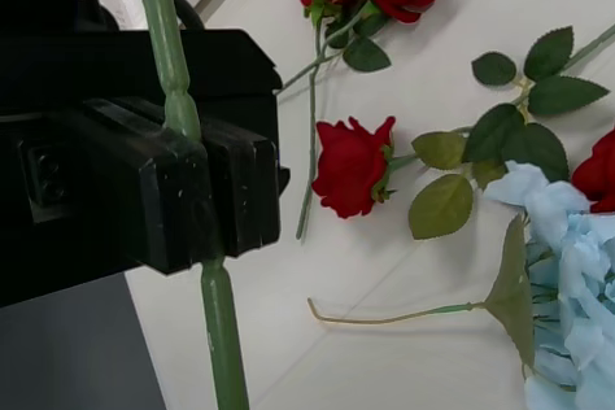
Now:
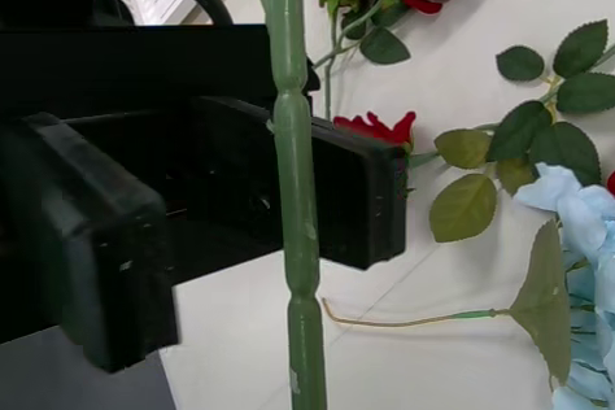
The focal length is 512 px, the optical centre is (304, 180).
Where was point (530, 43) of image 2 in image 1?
[502, 49]
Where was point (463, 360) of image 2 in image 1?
[443, 353]
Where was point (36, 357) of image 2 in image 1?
[30, 371]
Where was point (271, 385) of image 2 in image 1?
[260, 385]
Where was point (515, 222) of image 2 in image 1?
[491, 220]
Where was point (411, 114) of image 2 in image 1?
[391, 119]
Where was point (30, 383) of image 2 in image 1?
[23, 398]
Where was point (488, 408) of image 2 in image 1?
[467, 399]
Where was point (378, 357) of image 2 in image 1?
[362, 354]
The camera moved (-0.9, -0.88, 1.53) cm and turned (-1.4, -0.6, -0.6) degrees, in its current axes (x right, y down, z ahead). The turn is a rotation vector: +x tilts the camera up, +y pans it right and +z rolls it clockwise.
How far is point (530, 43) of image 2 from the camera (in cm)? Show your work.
Match in image 1: (502, 49)
Lens distortion: small
Corrected for the turn = (502, 49) rotated by (1.4, 0.6, 0.6) degrees = (511, 37)
Parallax in x = 511 − 530 = -19 px
Pixels from centre = 511 − 304 = 207 px
Depth = (focal length × move right − pixels from centre × move ahead) ÷ parallax = (512 × (-0.9) − 207 × 1.53) ÷ (-19) = (-460.8 − 316.71) ÷ (-19) = -777.51 ÷ (-19) = 40.9 cm
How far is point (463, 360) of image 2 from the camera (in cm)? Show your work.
Match in image 1: (443, 353)
Lens distortion: small
Corrected for the turn = (443, 353) rotated by (1.4, 0.6, 0.6) degrees = (446, 341)
Parallax in y = 341 − 360 = -19 px
Pixels from centre = 341 − 180 = 161 px
Depth = (focal length × move down − pixels from centre × move ahead) ÷ parallax = (512 × (-0.88) − 161 × 1.53) ÷ (-19) = (-450.56 − 246.33) ÷ (-19) = -696.89 ÷ (-19) = 36.7 cm
